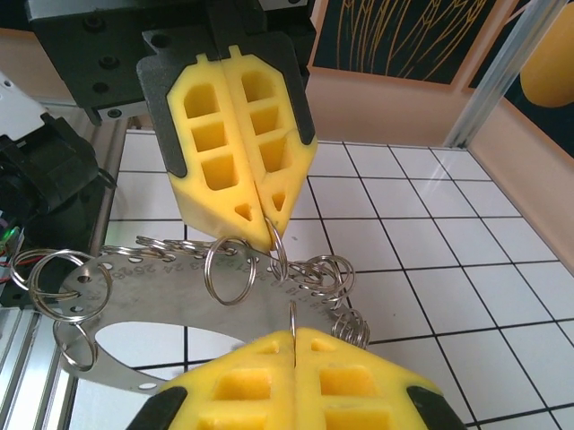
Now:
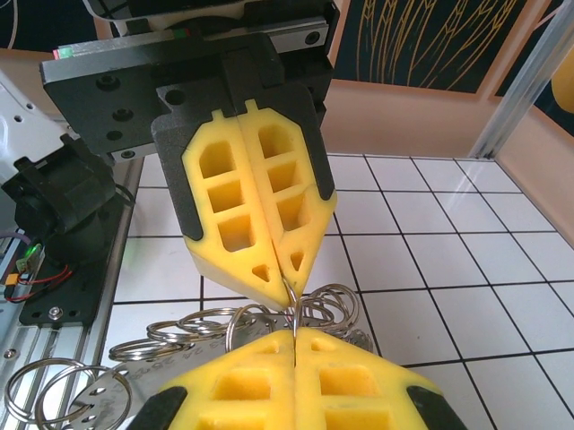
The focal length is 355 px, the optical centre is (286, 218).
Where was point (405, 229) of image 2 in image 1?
[383, 214]
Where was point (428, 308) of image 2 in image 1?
[403, 288]
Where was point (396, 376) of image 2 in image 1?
on the gripper
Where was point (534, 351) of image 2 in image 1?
[500, 326]
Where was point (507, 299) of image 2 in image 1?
[476, 279]
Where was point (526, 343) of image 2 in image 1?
[493, 319]
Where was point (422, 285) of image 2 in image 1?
[398, 266]
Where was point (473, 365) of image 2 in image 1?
[445, 340]
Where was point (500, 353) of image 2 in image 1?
[469, 328]
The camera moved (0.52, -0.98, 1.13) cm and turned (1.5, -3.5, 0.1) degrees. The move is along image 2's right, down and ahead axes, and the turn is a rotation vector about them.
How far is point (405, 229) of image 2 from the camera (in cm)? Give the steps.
Match in image 1: (383, 214)
Lens distortion: small
Corrected for the turn = (383, 214) rotated by (-1.5, 3.5, -0.1) degrees = (407, 223)
Parallax in y = 223 - 229 = -6 px, too small to triangulate
Estimated depth ≈ 55.9 cm
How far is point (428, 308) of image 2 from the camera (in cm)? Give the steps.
Match in image 1: (403, 288)
Lens distortion: small
Corrected for the turn = (403, 288) rotated by (-1.5, 3.5, -0.1) degrees = (428, 299)
Parallax in y = 299 - 308 = -9 px, too small to triangulate
Estimated depth ≈ 45.9 cm
